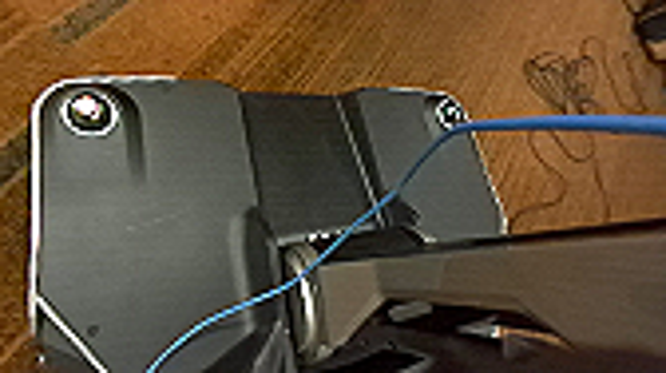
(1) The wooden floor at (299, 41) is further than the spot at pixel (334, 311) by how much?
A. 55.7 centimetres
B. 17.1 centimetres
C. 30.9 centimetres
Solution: A.
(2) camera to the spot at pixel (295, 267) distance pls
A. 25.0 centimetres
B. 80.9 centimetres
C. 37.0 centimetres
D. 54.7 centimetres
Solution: C.
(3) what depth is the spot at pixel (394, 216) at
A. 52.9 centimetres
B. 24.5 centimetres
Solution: A.
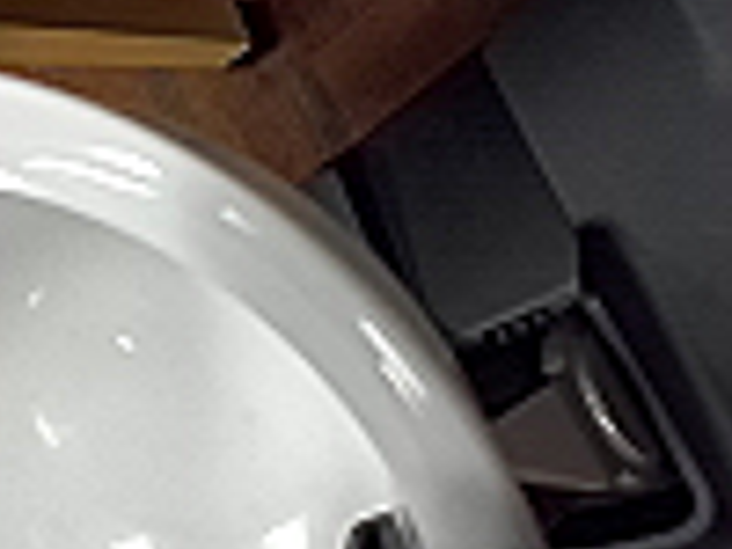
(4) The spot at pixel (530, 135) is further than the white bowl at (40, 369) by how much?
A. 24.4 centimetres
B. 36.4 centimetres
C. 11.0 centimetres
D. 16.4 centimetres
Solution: B.
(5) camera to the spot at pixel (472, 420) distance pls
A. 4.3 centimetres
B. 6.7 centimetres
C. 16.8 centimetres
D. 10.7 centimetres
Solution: D.
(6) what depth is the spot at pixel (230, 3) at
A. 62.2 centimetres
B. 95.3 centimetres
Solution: B.
